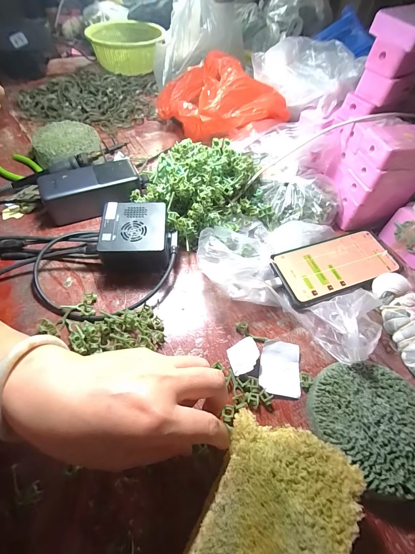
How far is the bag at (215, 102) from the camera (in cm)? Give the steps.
Opposite edges: (156, 100), (285, 100)
Physical size parallel to the image plane ≈ 21.2 cm
Size in pixels = 285 - 156 = 129 px
Focal length ≈ 260 px
Distance from the camera = focal length · physical size / size in pixels = 260 · 21.2 / 129 = 42.7 cm
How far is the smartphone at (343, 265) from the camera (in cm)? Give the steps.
Opposite edges: (281, 286), (389, 250)
Physical size parallel to the image plane ≈ 14.5 cm
Size in pixels = √((389 - 281)² + (286 - 250)²) = 114 px
Distance from the camera = focal length · physical size / size in pixels = 260 · 14.5 / 114 = 33.1 cm
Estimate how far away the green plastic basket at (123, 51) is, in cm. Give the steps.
Opposite edges: (84, 36), (164, 36)
Physical size parallel to the image plane ≈ 20.1 cm
Size in pixels = 164 - 84 = 80 px
Distance from the camera = focal length · physical size / size in pixels = 260 · 20.1 / 80 = 65.3 cm
